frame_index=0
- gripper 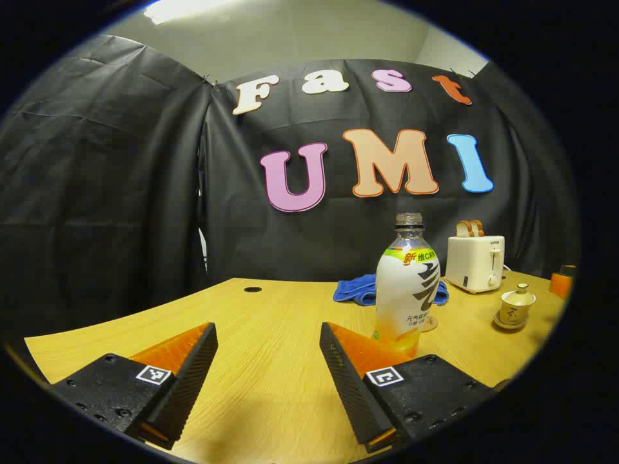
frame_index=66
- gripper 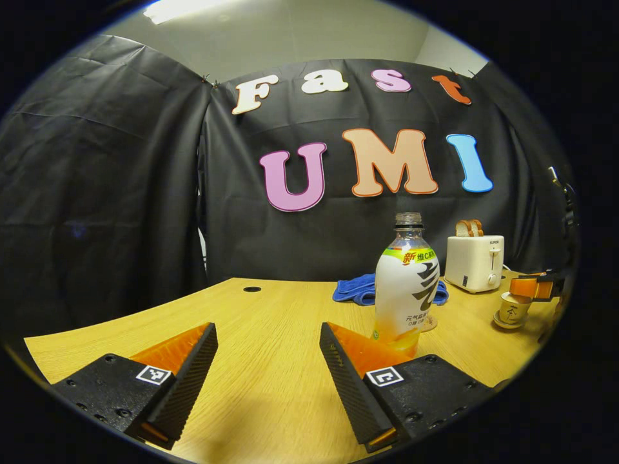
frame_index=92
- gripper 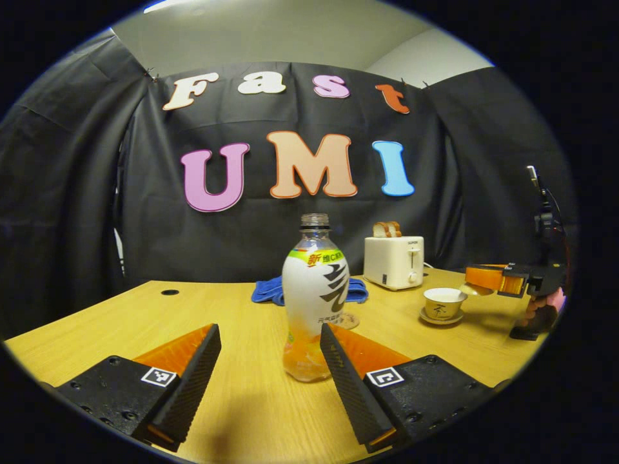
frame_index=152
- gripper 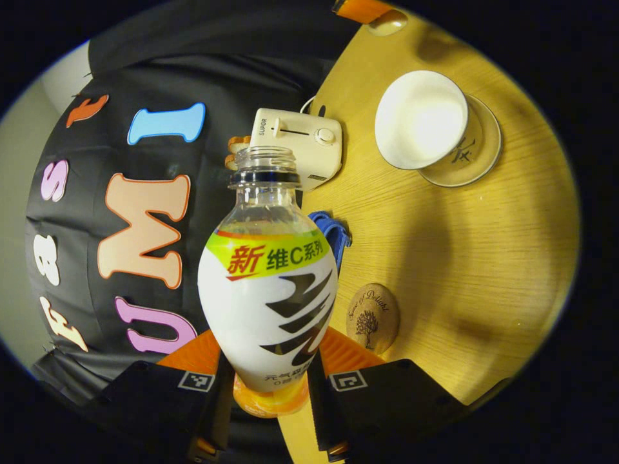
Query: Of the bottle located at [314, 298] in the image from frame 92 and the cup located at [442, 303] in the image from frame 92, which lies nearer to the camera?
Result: The bottle.
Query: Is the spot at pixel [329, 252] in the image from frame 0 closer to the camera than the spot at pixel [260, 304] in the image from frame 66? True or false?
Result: False.
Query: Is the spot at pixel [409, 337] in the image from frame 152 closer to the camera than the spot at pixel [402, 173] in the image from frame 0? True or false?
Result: True.
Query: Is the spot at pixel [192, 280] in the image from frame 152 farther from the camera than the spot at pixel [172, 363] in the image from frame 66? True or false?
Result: True.
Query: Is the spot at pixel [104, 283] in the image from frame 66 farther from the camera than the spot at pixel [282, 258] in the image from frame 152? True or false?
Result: True.
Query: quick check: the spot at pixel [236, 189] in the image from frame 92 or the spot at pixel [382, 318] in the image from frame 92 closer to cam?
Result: The spot at pixel [382, 318] in the image from frame 92.
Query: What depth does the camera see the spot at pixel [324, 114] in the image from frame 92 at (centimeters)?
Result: Approximately 87.2 cm.
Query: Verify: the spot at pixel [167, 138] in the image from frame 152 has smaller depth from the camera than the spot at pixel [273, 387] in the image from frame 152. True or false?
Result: False.
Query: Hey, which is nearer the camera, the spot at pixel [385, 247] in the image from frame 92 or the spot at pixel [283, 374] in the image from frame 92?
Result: The spot at pixel [283, 374] in the image from frame 92.
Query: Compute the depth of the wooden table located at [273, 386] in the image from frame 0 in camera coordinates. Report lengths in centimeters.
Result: Approximately 17.7 cm.
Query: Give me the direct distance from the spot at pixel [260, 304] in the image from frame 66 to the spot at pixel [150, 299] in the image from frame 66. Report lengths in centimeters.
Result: Approximately 47.3 cm.
